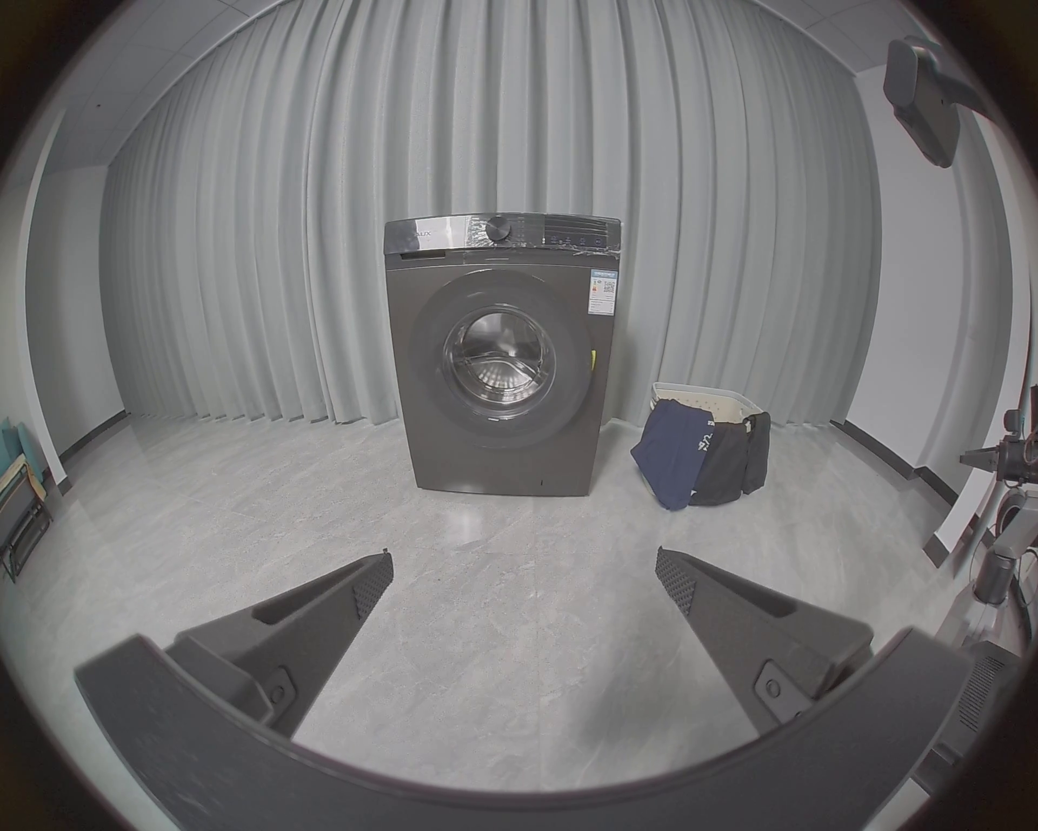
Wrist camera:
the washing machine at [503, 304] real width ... 58 centimeters
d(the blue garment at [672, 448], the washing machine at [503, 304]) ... 62 centimeters
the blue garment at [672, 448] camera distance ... 77 centimeters
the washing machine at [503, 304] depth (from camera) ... 65 centimeters
